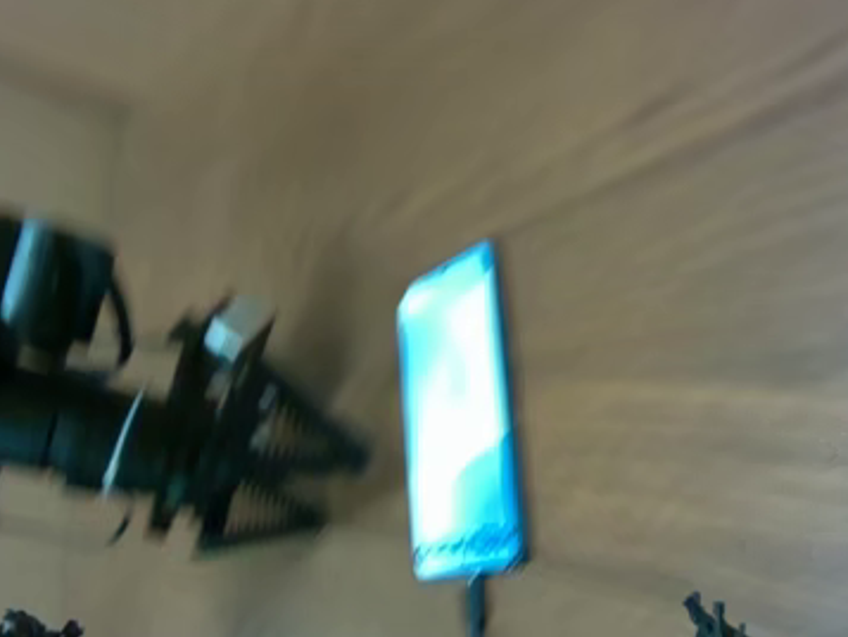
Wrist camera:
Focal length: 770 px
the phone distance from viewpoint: 391 mm.
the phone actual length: 160 mm.
